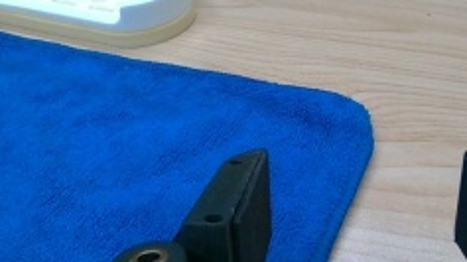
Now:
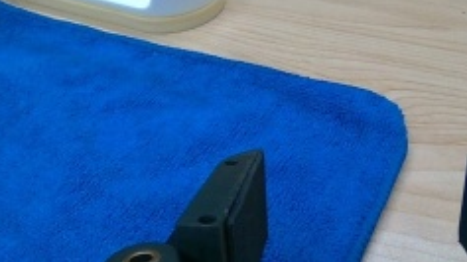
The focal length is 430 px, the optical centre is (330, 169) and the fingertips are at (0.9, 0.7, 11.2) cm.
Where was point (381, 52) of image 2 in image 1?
[348, 56]
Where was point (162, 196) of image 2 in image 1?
[133, 204]
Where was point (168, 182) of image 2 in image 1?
[139, 190]
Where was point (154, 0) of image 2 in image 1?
[124, 15]
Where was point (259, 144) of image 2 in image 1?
[230, 149]
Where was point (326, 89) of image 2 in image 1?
[293, 94]
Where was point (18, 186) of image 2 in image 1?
out of view
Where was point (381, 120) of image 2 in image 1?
[347, 121]
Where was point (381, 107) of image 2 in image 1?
[347, 108]
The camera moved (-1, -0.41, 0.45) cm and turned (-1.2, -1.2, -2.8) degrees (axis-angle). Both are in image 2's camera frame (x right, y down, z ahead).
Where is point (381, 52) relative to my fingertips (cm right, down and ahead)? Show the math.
Same point in image 1: (348, 56)
Lens distortion: small
With the camera's turn undone = (348, 56) rotated by (1.2, 1.2, 2.8) degrees = (363, 47)
Parallax in x = 363 - 381 = -18 px
Pixels from centre = 363 - 330 = 33 px
Depth = (focal length * move right - pixels from centre * move ahead) / parallax = (430 * (-1) - 33 * 0.45) / (-18) = (-430 - 14.85) / (-18) = -444.85 / (-18) = 24.7 cm
Right of the camera = (x - centre x) * depth / focal length = (381 - 330) * 24.7 / 430 = 2.9 cm
Down from the camera = (y - centre y) * depth / focal length = (52 - 169) * 24.7 / 430 = -6.7 cm
From the fingertips = (right, down, depth) - fingertips = (2.9, -6.7, 24.7) - (0.9, 0.7, 11.2) = (2.0, -7.4, 13.5) cm
Would closing now pinch that exact spot? no
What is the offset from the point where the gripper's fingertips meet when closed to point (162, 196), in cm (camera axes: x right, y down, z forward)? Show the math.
Same point in image 1: (133, 204)
Lens distortion: small
With the camera's turn undone = (133, 204) rotated by (1.2, 1.2, 2.8) degrees = (143, 185)
Parallax in x = 143 - 162 = -19 px
Pixels from centre = 143 - 330 = -187 px
Depth = (focal length * move right - pixels from centre * move ahead) / parallax = (430 * (-1) - (-187) * 0.45) / (-19) = (-430 - (-84.15)) / (-19) = -345.85 / (-19) = 18.2 cm
Right of the camera = (x - centre x) * depth / focal length = (162 - 330) * 18.2 / 430 = -7.1 cm
Down from the camera = (y - centre y) * depth / focal length = (196 - 169) * 18.2 / 430 = 1.1 cm
From the fingertips = (right, down, depth) - fingertips = (-7.1, 1.1, 18.2) - (0.9, 0.7, 11.2) = (-8.0, 0.4, 7.0) cm
Would closing now pinch that exact spot? no
